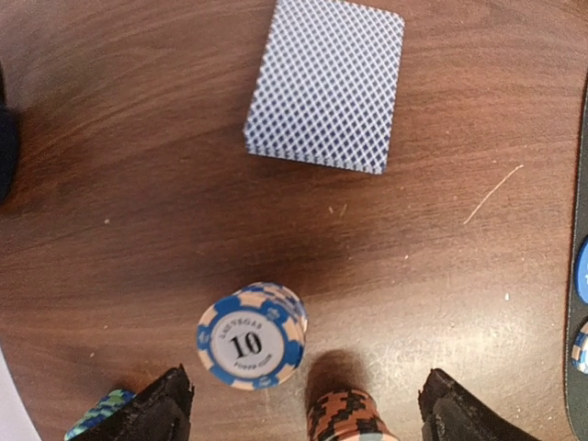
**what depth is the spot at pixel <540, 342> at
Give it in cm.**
~15.2 cm.

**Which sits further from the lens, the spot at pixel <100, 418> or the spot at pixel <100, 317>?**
The spot at pixel <100, 317>.

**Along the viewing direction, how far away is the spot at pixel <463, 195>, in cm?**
~14.8 cm.

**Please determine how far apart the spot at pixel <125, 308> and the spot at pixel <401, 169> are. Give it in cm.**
~16.6 cm.

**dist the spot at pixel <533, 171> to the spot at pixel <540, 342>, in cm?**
~11.0 cm.

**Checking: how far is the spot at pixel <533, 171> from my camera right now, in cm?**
~14.7 cm.

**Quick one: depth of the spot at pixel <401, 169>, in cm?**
~14.7 cm.

